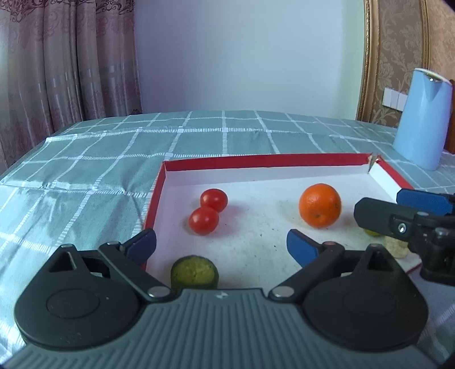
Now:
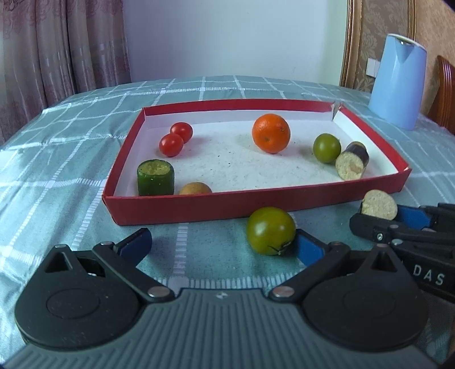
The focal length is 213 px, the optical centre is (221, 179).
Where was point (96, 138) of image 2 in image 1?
[106, 192]
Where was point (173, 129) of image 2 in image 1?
[205, 198]
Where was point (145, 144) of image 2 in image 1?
[169, 211]
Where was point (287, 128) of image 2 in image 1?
[339, 202]
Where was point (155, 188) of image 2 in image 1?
hidden
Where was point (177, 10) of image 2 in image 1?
[191, 33]
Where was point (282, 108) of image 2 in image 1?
[320, 163]
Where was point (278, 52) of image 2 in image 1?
[294, 82]
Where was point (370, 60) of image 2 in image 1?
[386, 89]
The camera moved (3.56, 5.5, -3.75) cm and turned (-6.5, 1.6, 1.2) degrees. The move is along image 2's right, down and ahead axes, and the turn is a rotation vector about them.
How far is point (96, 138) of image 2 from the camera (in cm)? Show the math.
Match in image 1: (106, 192)
Lens distortion: too large to triangulate
Depth by eye ≈ 27.9 cm
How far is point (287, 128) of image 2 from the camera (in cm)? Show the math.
Match in image 1: (339, 202)
Lens distortion: too large to triangulate
Depth by eye ≈ 22.0 cm
